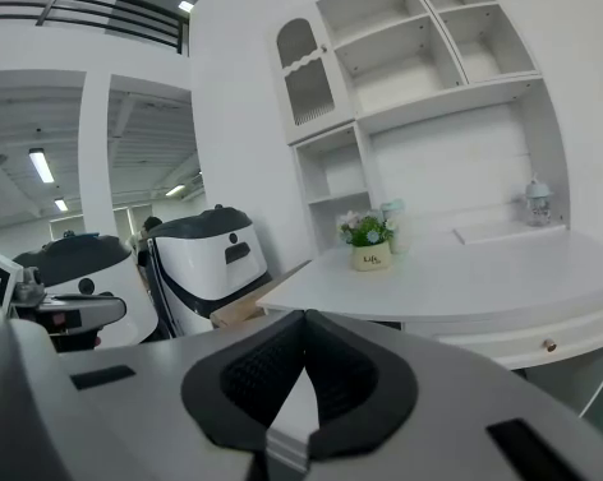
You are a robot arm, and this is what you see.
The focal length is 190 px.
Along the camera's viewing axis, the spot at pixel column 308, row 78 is 0.62 m out.
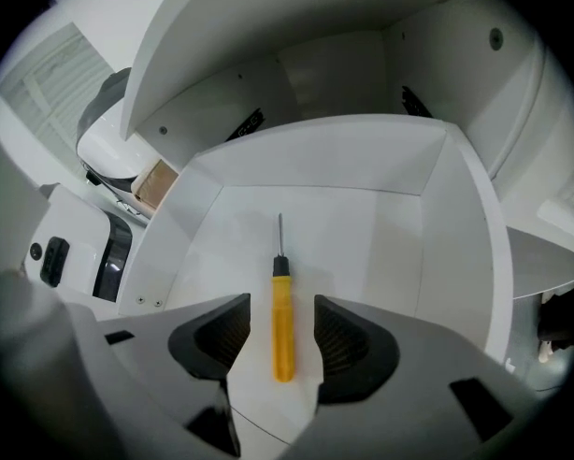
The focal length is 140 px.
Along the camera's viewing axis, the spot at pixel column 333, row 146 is 0.11 m out.
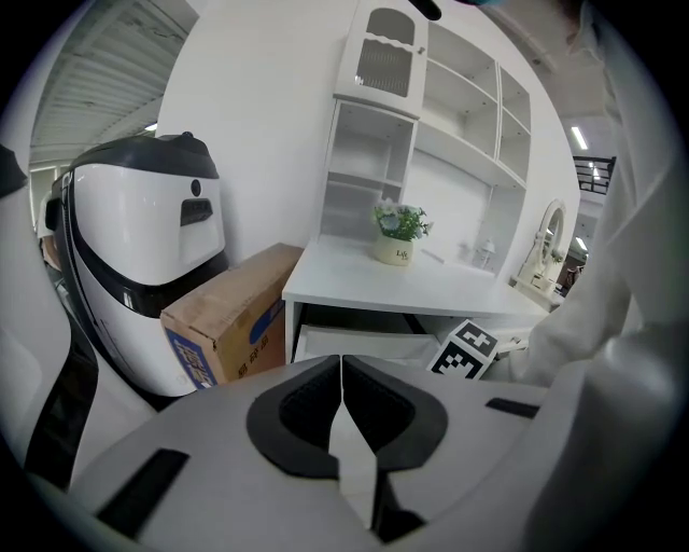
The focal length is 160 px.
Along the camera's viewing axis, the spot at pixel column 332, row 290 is 0.28 m out.
